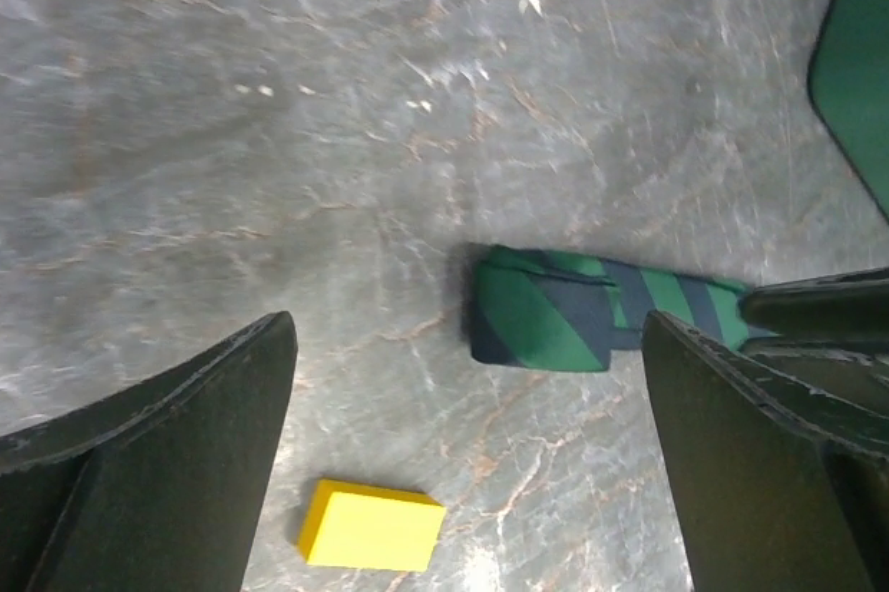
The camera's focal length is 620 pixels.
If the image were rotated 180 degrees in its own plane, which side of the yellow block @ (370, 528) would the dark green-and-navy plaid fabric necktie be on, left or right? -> Left
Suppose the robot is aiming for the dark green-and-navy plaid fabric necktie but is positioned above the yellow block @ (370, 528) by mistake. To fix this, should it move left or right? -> Right
